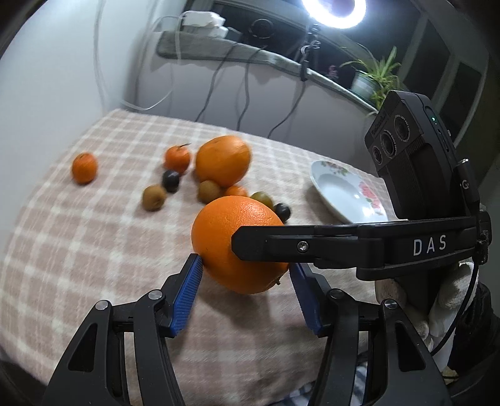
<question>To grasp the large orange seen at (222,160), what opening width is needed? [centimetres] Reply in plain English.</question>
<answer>The large orange seen at (222,160) has a width of 6.5 cm.</answer>
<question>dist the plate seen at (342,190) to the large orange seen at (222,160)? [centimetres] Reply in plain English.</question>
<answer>The distance from the plate seen at (342,190) to the large orange seen at (222,160) is 25.6 cm.</answer>
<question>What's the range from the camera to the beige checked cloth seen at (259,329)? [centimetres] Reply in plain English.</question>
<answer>The distance between the lens and the beige checked cloth seen at (259,329) is 14.0 cm.</answer>
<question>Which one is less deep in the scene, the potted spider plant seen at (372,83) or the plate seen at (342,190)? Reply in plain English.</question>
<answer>Between the plate seen at (342,190) and the potted spider plant seen at (372,83), the nearer to the camera turns out to be the plate.</answer>
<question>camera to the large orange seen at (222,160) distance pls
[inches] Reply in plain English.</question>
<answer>From where the picture was taken, the large orange seen at (222,160) is about 8.4 in away.</answer>
